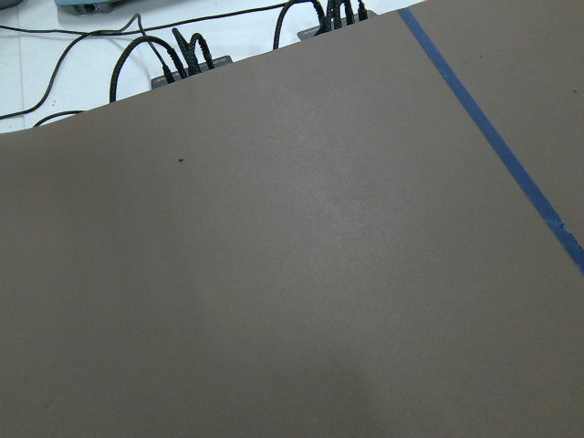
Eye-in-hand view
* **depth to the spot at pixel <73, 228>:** 11.6 in
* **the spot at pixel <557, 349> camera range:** 9.1 in
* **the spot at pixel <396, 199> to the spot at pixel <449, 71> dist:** 4.9 in
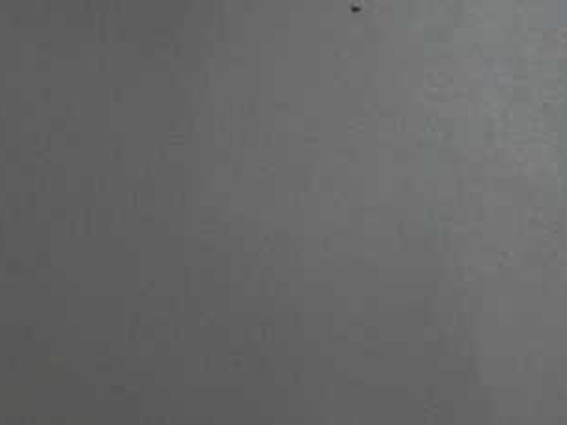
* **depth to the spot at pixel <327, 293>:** 10.5 in
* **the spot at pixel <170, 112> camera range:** 11.3 in
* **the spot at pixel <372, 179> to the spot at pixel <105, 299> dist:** 3.6 in
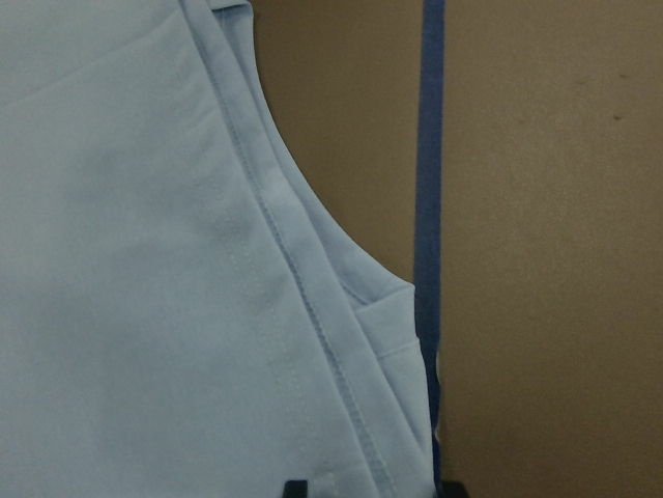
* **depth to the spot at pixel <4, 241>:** 8.1 in
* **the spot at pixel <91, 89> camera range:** 9.1 in
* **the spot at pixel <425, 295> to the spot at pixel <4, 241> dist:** 7.0 in
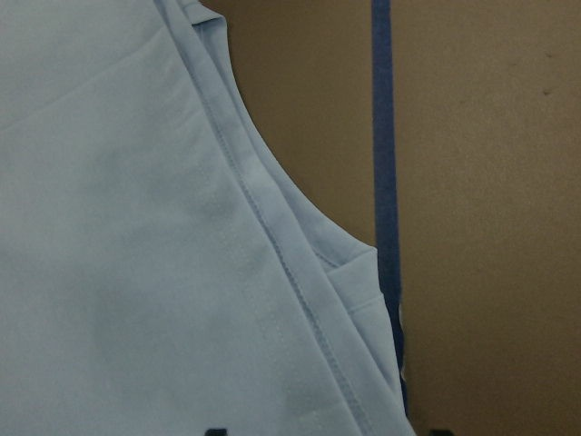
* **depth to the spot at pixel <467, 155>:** 7.5 in
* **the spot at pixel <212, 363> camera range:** 6.9 in
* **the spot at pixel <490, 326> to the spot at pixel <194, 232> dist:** 5.2 in
